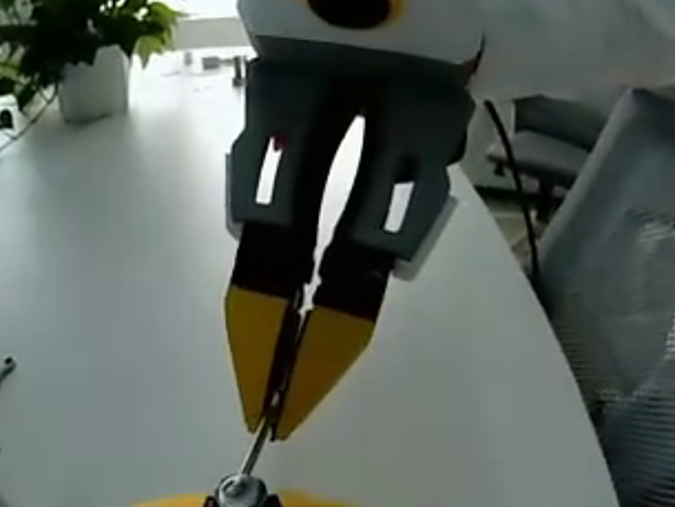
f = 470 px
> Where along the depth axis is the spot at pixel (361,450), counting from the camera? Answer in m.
0.195 m
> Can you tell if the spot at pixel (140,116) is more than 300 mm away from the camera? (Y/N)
Y
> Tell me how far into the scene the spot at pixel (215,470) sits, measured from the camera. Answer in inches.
7.0 in
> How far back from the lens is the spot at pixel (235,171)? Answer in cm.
15.8 cm
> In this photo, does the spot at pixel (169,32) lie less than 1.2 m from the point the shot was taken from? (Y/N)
Y
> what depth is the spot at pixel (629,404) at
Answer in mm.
233 mm
